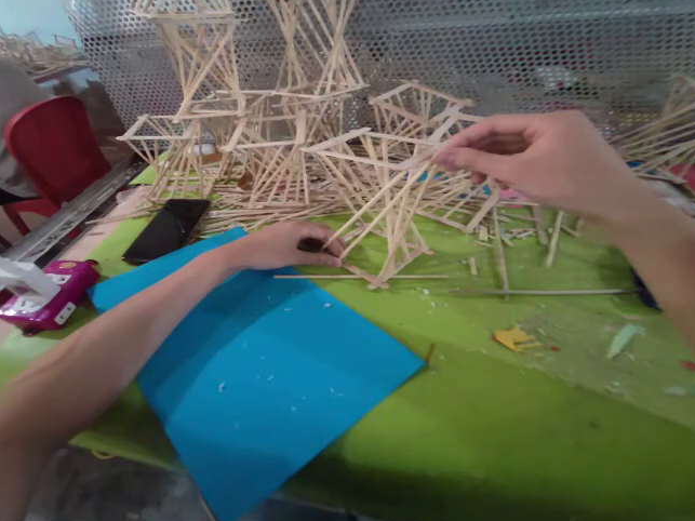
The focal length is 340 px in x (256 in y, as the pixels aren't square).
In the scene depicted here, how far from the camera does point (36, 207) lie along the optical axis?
116.0cm

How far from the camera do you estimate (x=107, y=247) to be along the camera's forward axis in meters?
0.410

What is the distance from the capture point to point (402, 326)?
0.370 metres

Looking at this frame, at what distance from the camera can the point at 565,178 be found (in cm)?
25.9

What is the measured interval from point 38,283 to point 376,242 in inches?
15.24

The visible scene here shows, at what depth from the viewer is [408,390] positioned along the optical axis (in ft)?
1.055

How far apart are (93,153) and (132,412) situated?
5.369 feet

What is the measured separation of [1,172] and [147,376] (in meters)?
1.282

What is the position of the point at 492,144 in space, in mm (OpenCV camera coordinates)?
(118, -130, 302)

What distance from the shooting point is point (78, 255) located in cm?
40.1

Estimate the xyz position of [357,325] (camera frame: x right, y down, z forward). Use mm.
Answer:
(7, 84, 362)

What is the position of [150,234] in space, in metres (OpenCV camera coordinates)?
(-0.530, -0.086, 0.834)

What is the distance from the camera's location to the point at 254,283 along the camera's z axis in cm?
38.8

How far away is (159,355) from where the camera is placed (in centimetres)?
31.1

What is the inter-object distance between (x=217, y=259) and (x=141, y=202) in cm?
28.1

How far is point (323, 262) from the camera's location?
1.338 ft
